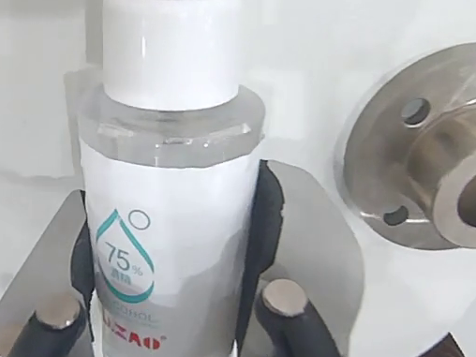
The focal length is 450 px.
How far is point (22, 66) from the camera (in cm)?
10.9
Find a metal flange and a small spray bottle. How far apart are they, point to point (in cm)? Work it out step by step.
Metal flange: at (463, 159), depth ≈ 9.2 cm
Small spray bottle: at (170, 98), depth ≈ 8.6 cm
Gap in the image plane ≈ 6.2 cm
Depth gap = 9.2 - 8.6 = 0.6 cm
Total distance = sqrt(gap in the image plane^2 + depth gap^2) = sqrt(6.2^2 + 0.6^2) = 6.2 cm
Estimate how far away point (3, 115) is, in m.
0.117
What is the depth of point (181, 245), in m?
0.097
